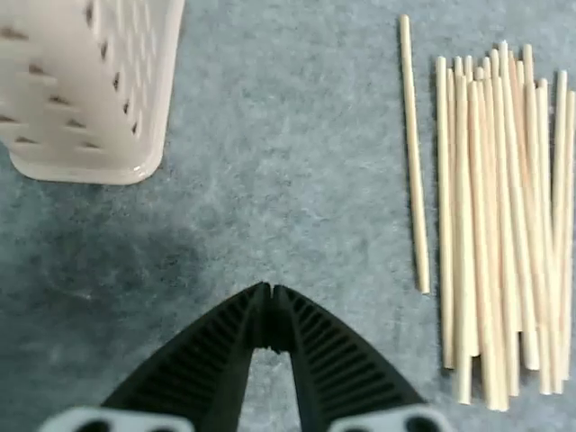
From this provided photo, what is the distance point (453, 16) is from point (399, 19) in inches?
1.68

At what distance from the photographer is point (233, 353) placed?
0.10m

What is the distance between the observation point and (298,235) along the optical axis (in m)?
0.21

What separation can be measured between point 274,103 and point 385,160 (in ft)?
0.24

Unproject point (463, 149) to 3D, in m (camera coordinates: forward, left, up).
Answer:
(0.236, -0.096, 0.039)

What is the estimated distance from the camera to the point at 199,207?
204 mm

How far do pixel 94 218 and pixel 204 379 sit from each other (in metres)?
0.13

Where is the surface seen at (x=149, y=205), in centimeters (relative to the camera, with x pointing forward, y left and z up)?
(20.0, 7.3, 0.5)

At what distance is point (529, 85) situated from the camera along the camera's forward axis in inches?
10.38

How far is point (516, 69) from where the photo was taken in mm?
274

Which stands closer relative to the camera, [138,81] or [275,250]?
[138,81]

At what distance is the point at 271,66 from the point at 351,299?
14.5cm

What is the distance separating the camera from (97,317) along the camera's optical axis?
17.7 cm

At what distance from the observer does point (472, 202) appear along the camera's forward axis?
0.23 metres

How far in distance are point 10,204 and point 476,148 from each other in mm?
244

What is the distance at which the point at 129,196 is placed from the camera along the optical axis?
0.20 meters

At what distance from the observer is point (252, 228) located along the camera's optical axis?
8.04 inches

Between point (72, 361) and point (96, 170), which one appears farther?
point (96, 170)

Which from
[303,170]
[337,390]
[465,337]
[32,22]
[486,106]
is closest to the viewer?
[337,390]

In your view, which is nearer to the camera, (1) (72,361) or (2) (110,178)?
(1) (72,361)

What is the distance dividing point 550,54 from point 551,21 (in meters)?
0.04

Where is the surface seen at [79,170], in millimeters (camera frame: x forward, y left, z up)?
(193, 104, 22)

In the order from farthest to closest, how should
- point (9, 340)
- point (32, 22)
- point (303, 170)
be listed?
1. point (303, 170)
2. point (9, 340)
3. point (32, 22)
